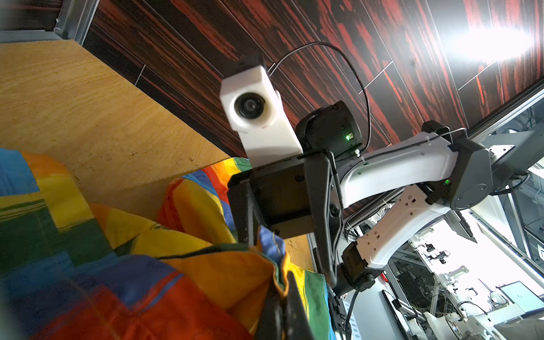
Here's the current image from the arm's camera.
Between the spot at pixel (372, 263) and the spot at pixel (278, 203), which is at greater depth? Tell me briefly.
The spot at pixel (372, 263).

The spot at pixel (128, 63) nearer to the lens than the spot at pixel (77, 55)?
Nope

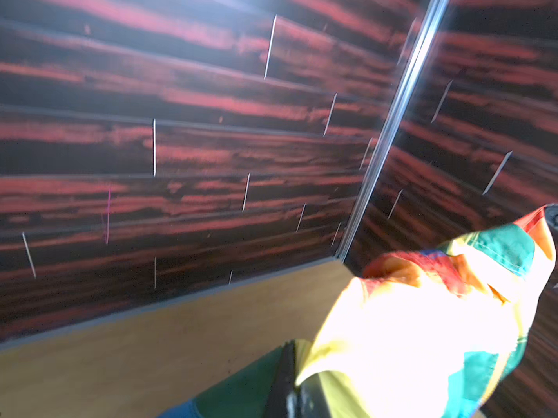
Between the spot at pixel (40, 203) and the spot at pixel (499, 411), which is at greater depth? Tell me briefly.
The spot at pixel (499, 411).

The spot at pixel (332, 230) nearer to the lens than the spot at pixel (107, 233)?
Nope

